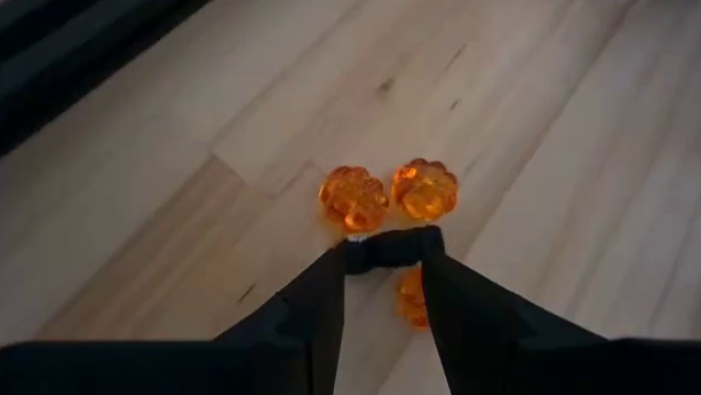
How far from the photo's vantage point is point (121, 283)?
0.349ft

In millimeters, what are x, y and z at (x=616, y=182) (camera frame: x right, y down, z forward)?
(128, -7, 174)

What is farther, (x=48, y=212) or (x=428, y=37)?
(x=428, y=37)

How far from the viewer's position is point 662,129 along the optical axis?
0.191m

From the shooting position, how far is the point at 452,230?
0.467ft

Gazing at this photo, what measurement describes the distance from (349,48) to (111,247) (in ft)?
0.346

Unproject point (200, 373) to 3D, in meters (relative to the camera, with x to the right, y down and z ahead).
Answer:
(-0.014, 0.017, 0.035)

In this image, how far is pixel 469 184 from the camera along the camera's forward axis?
14.9cm

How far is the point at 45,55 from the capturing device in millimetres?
99

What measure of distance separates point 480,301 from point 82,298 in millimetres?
105

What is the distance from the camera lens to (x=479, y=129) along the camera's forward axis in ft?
0.508

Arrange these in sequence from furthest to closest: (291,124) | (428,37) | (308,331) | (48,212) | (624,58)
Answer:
(624,58) → (428,37) → (291,124) → (48,212) → (308,331)

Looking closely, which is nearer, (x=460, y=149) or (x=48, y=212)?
(x=48, y=212)

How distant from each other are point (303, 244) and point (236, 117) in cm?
4.8

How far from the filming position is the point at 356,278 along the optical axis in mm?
127

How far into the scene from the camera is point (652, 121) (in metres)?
0.190

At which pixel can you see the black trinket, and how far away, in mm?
[388,246], 122 mm

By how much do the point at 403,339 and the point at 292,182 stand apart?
0.219 ft
